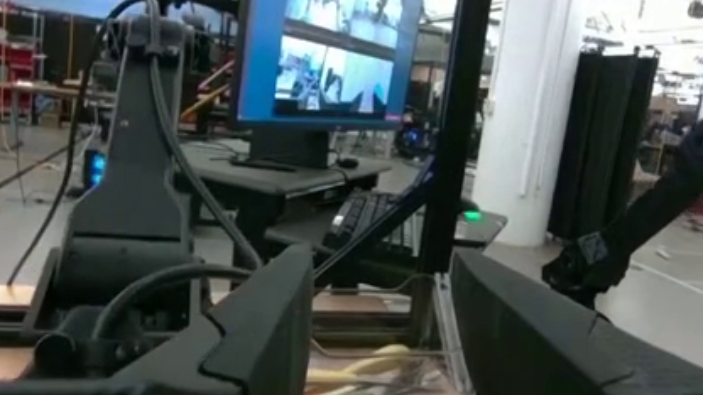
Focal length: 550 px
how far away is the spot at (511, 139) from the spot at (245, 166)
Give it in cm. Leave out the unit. 295.5
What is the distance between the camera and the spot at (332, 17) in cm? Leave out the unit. 108.1
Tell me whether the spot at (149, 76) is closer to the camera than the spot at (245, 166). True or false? true
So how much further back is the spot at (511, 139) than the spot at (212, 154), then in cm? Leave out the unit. 258.4
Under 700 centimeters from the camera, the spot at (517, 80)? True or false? true
